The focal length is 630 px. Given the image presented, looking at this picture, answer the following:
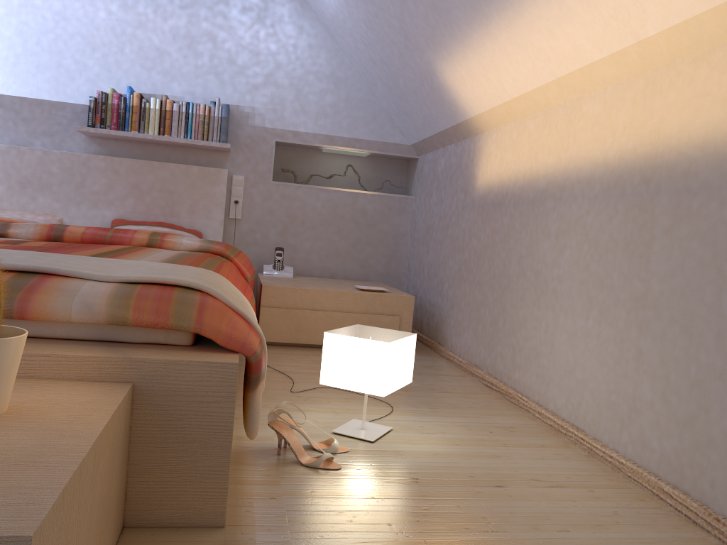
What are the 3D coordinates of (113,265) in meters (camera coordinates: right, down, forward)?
(-0.67, -0.02, 1.68)

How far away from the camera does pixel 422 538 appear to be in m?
1.38

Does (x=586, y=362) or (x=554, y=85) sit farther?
(x=554, y=85)

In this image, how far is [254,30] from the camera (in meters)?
4.19

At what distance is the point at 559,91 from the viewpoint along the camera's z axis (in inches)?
96.3

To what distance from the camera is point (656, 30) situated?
182cm

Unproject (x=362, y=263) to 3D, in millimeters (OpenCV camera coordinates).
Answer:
(-8, -63, 4453)

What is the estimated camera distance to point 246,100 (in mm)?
4214

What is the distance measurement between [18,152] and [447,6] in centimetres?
278

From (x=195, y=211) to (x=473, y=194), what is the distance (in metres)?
1.84

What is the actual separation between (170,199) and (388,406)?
7.70 feet

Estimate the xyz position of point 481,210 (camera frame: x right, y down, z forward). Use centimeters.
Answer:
(61, -32, 323)

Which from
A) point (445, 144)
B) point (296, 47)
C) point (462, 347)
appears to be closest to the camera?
point (462, 347)

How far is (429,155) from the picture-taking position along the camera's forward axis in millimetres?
4225

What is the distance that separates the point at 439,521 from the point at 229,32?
3615 mm

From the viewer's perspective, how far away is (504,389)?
9.01 ft

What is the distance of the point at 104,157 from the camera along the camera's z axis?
3976mm

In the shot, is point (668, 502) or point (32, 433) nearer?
point (32, 433)

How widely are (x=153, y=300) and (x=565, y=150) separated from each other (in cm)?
171

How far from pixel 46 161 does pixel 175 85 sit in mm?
936

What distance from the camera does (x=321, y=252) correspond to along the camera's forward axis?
4390 mm

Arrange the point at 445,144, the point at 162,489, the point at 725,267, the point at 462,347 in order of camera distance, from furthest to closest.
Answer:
the point at 445,144
the point at 462,347
the point at 725,267
the point at 162,489
